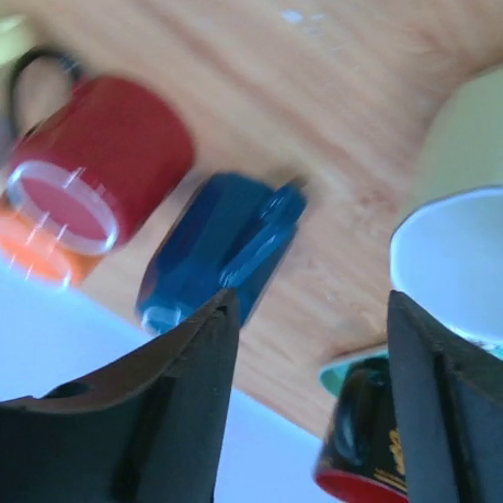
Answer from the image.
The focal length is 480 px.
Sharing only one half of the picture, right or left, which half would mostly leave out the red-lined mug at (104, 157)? right
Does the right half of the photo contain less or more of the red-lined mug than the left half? less
